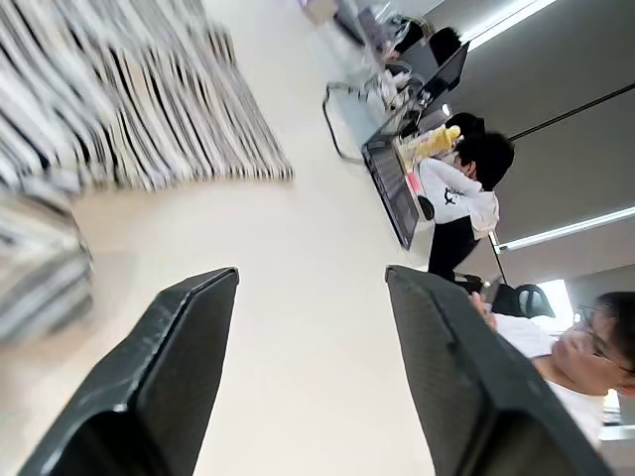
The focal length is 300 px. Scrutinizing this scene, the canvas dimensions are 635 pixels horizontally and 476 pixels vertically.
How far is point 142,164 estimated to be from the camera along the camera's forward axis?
0.206 m

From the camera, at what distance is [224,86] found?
12.25 inches

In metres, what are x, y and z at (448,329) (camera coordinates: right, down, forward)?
(0.027, 0.015, 0.061)

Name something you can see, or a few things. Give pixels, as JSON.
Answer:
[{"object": "shirt", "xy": [119, 108]}]

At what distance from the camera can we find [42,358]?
0.429ft

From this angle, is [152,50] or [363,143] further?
[363,143]

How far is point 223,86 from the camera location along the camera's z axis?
1.016 feet

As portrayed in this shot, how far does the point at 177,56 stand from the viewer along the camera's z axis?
27.2 cm

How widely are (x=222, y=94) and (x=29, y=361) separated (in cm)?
27.4

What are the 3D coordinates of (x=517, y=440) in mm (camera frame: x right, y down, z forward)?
(33, 30, 49)

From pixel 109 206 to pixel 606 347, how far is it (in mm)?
911

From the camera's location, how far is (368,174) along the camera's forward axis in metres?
0.597

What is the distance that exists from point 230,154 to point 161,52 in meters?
0.098

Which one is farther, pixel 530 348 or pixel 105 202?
pixel 530 348

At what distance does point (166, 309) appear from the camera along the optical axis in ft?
0.220

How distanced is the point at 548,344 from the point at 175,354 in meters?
1.010

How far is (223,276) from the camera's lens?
0.090 metres

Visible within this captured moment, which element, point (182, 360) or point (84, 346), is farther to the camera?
point (84, 346)
